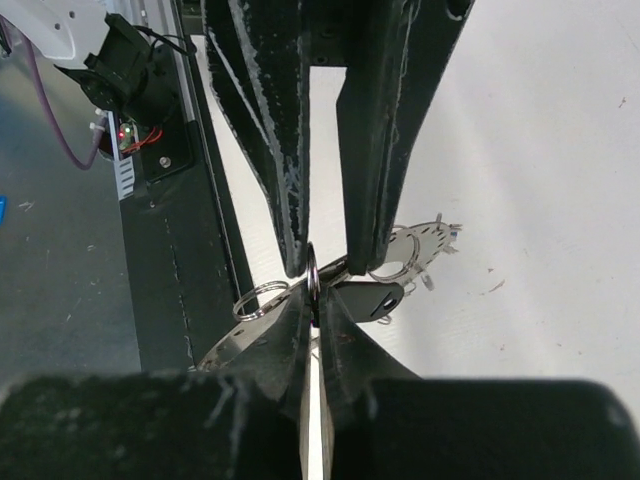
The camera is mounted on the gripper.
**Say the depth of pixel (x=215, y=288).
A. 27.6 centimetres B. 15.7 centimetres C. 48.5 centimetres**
C

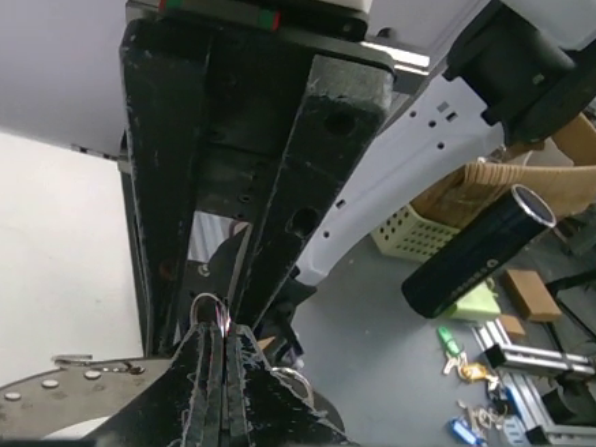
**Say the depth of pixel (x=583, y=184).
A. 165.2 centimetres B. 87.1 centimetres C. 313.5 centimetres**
B

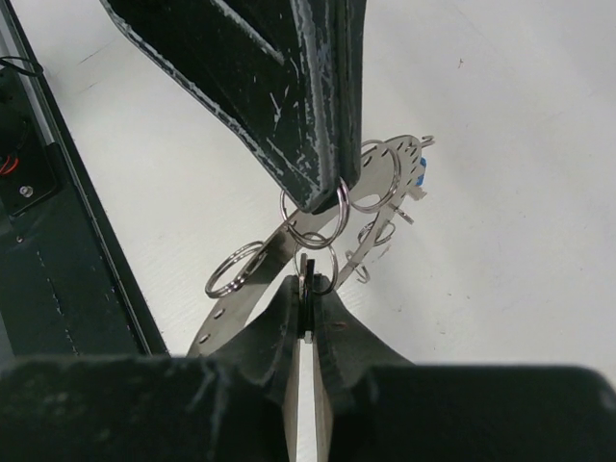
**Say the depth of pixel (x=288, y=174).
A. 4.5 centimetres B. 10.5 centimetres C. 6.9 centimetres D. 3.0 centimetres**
B

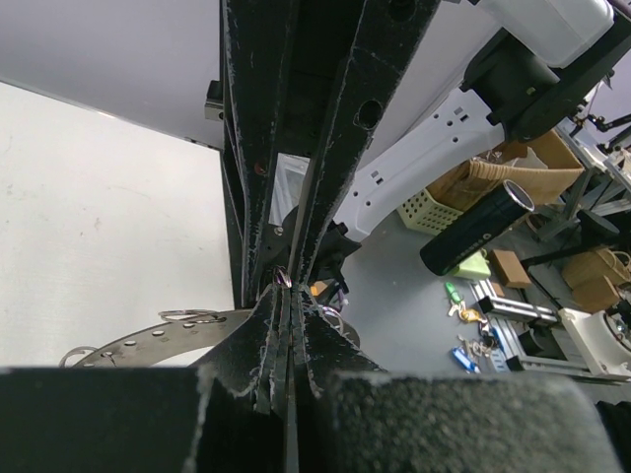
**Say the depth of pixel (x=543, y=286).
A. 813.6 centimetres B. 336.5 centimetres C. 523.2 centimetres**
B

